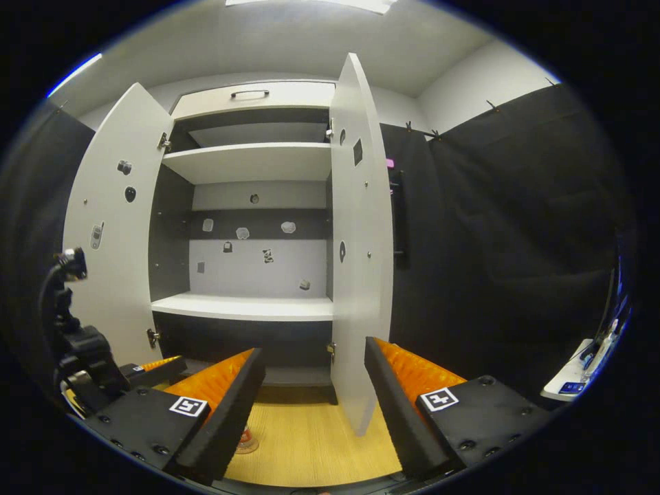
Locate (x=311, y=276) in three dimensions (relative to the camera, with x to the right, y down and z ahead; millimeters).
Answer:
(-70, 125, 817)

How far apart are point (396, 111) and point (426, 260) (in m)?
1.638

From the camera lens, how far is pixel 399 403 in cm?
6.8

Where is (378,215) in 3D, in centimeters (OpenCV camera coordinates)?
(6.1, -4.5, 26.8)

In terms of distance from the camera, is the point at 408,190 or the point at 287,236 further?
the point at 408,190

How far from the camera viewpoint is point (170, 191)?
1.795ft

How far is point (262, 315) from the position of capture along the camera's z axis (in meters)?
0.472

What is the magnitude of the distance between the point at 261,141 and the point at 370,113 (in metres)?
0.595

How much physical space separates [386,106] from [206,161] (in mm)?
1864

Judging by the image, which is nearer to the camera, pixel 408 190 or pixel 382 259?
pixel 382 259

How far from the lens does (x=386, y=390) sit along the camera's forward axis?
87mm

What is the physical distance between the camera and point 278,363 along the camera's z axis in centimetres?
60.3

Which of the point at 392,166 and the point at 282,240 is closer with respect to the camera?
the point at 282,240

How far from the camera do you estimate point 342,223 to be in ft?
1.521

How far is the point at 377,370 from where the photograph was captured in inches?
4.30

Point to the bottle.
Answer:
(245, 441)

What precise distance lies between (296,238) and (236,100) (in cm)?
59.5

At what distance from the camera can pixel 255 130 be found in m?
0.644

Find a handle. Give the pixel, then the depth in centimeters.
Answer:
(251,93), 49.3 centimeters
